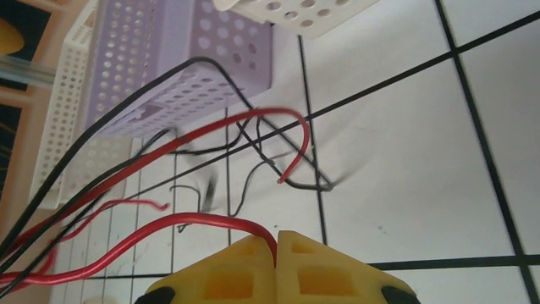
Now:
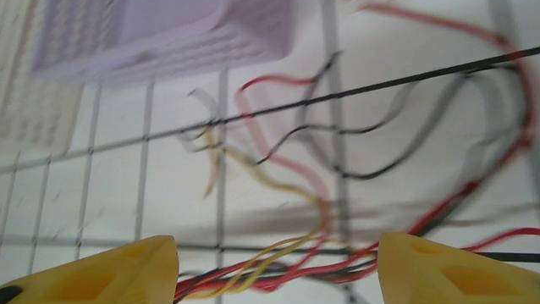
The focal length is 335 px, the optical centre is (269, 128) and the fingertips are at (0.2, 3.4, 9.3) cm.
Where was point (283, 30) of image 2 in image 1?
[267, 63]
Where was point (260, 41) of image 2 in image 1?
[236, 78]
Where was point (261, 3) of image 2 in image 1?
[233, 45]
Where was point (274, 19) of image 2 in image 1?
[251, 55]
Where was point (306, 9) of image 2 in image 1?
[285, 41]
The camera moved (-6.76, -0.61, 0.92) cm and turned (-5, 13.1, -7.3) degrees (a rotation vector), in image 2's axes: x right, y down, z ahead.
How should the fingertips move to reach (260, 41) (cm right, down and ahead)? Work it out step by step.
Match in image 1: (236, 78)
Lens distortion: small
With the camera's turn undone = (236, 78) rotated by (5, -13.1, 7.3) degrees = (163, 35)
Disparity in x = 163 - 260 = -97 px
Pixels from centre = 163 - 269 = -106 px
Depth = (focal length * move right - pixels from centre * move ahead) / disparity = (335 * (-6.76) - (-106) * 0.92) / (-97) = (-2264.6 - (-97.52)) / (-97) = -2167.08 / (-97) = 22.3 cm
Right of the camera = (x - centre x) * depth / focal length = (260 - 269) * 22.3 / 335 = -0.6 cm
Down from the camera = (y - centre y) * depth / focal length = (41 - 128) * 22.3 / 335 = -5.8 cm
From the fingertips = (right, down, depth) - fingertips = (-0.6, -5.8, 22.3) - (0.2, 3.4, 9.3) = (-0.8, -9.2, 13.0) cm
Between the fingers? no
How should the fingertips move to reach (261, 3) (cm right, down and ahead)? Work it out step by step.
Match in image 1: (233, 45)
Lens distortion: small
With the camera's turn undone = (233, 45) rotated by (5, -13.1, 7.3) degrees = (164, -1)
Disparity in x = 164 - 261 = -97 px
Pixels from centre = 164 - 269 = -105 px
Depth = (focal length * move right - pixels from centre * move ahead) / disparity = (335 * (-6.76) - (-105) * 0.92) / (-97) = (-2264.6 - (-96.6)) / (-97) = -2168 / (-97) = 22.4 cm
Right of the camera = (x - centre x) * depth / focal length = (261 - 269) * 22.4 / 335 = -0.5 cm
Down from the camera = (y - centre y) * depth / focal length = (3 - 128) * 22.4 / 335 = -8.4 cm
From the fingertips = (right, down, depth) - fingertips = (-0.5, -8.4, 22.4) - (0.2, 3.4, 9.3) = (-0.7, -11.8, 13.1) cm
Between the fingers? no
